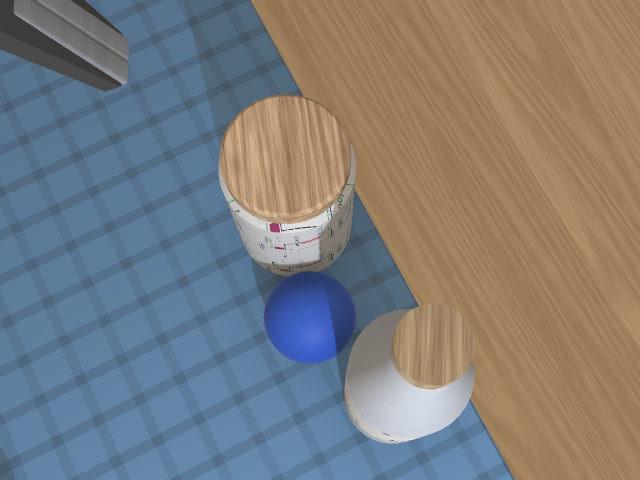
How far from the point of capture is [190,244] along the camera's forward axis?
1.827 ft

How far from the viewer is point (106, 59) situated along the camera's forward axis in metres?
0.242

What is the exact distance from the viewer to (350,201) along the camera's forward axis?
0.464 m

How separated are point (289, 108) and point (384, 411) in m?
0.165

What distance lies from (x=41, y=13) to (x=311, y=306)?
0.957 ft

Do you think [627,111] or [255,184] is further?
[627,111]

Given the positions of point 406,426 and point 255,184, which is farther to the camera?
point 255,184

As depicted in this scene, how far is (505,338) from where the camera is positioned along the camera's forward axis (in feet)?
4.652

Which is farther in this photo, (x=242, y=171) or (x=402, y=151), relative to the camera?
(x=402, y=151)

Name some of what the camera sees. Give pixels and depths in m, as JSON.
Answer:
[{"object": "bottle", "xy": [410, 373], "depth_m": 0.304}, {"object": "jar", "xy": [289, 182], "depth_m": 0.428}]

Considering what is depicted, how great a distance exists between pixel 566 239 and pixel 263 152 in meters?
1.128

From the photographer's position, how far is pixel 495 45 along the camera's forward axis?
1.560 m

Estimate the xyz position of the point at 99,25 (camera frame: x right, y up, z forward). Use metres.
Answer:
(-0.064, 0.062, 0.242)

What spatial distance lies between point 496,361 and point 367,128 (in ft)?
1.548

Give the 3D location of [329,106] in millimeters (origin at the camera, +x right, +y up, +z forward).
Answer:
(17, 244, 1533)

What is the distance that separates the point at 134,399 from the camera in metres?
0.531

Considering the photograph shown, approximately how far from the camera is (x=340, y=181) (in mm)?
428

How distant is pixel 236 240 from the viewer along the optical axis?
0.557 m
